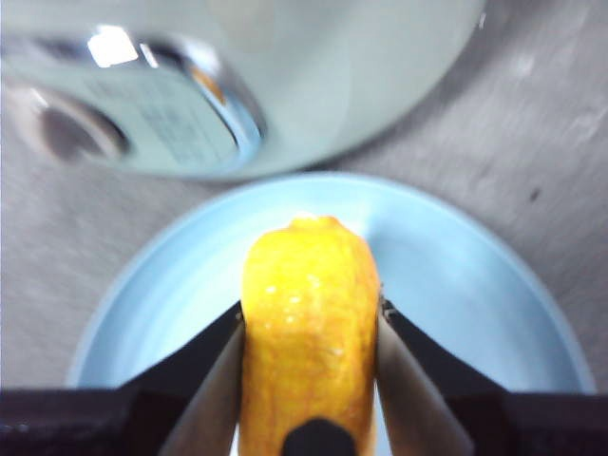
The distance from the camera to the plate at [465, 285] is 18 centimetres.
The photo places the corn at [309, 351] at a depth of 10 centimetres.
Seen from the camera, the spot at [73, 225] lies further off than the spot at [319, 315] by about 13 centimetres.
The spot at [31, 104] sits 13 centimetres from the camera.
